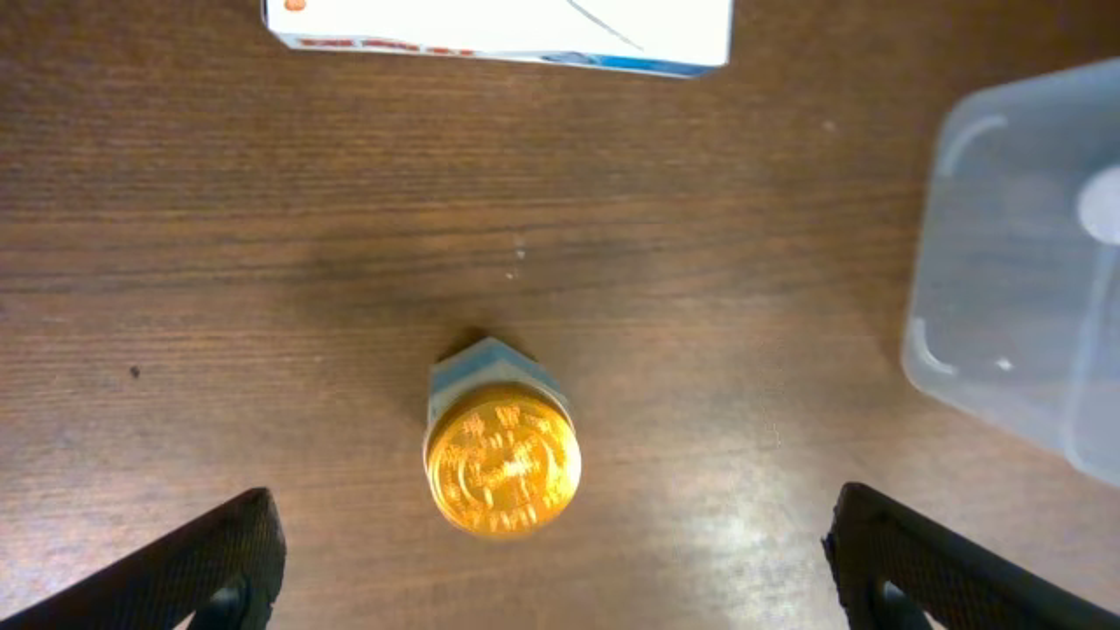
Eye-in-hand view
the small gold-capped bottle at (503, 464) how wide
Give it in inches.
roughly 1.5 in
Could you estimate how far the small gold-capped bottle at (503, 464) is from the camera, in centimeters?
roughly 14.3 cm
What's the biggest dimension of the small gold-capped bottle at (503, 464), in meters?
roughly 0.057 m
